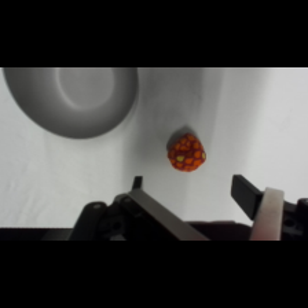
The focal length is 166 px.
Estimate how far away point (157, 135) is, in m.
0.316
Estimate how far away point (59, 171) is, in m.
0.331
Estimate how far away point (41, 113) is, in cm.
25.4
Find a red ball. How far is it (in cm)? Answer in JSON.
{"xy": [187, 153], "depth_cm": 27.1}
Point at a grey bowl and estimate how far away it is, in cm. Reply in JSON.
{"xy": [72, 99], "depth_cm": 28.5}
